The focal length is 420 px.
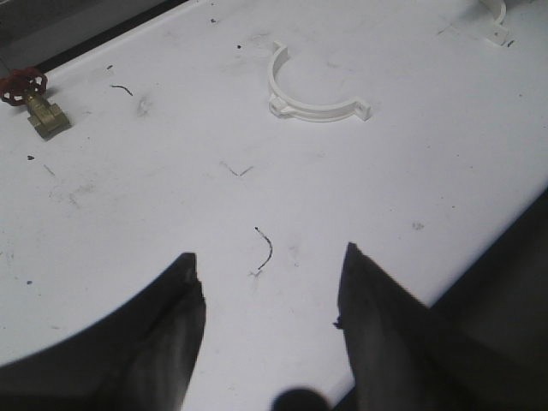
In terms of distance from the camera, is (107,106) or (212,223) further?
(107,106)

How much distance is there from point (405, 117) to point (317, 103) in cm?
9.8

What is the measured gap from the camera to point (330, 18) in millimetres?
557

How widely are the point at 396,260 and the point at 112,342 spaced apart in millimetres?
329

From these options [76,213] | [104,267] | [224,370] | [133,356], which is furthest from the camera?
[76,213]

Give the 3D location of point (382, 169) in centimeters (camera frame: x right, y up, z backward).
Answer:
(10.8, 1.7, -42.3)

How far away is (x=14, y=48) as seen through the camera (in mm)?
483

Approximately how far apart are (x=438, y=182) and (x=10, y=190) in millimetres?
427

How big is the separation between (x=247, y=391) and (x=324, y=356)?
0.213 ft

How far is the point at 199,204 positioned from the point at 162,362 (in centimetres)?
33.1

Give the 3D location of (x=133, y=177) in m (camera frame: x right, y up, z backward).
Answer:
(-0.145, 0.009, -0.431)

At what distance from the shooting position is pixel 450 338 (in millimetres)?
76

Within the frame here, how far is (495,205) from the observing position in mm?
397

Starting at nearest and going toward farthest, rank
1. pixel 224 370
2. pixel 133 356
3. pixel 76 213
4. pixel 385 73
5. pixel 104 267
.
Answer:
pixel 133 356 < pixel 224 370 < pixel 104 267 < pixel 76 213 < pixel 385 73

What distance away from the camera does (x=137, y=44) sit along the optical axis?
542mm

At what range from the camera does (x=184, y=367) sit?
0.327 ft

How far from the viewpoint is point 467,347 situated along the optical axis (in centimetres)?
7.3

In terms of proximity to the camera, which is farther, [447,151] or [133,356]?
[447,151]

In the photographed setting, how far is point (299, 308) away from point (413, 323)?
0.280m

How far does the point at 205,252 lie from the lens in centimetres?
38.3

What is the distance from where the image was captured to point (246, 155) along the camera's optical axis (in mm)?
441

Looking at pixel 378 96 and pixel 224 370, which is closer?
pixel 224 370

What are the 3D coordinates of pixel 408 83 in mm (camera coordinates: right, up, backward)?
(154, 119, -487)
